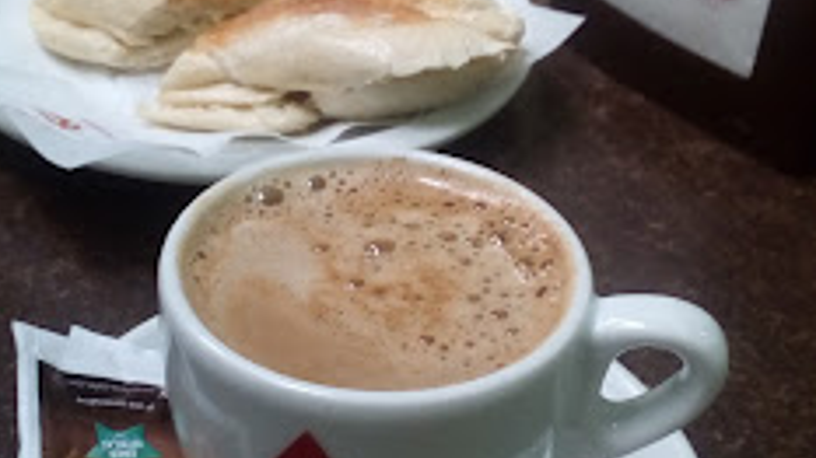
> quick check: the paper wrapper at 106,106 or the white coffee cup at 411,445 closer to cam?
the white coffee cup
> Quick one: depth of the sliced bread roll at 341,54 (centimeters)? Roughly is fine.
67 centimeters
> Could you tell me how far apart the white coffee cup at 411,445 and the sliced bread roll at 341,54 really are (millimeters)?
232 millimeters
